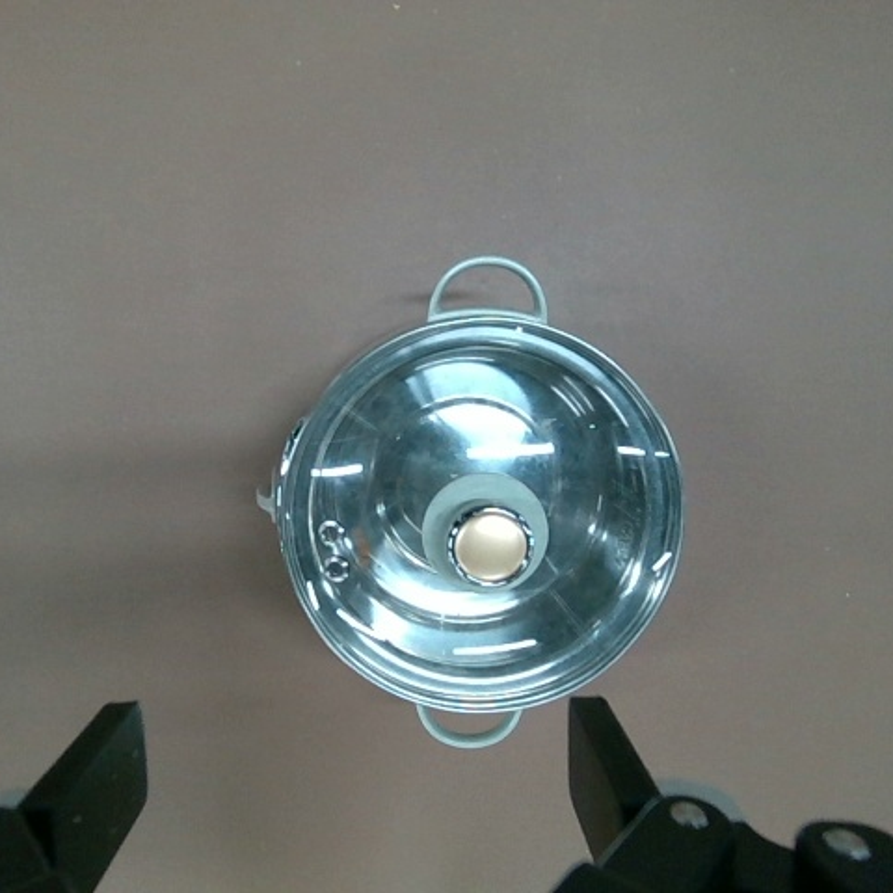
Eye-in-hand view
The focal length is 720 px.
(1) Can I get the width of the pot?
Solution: 9.5 in
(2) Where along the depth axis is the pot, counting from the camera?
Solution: 15.3 in
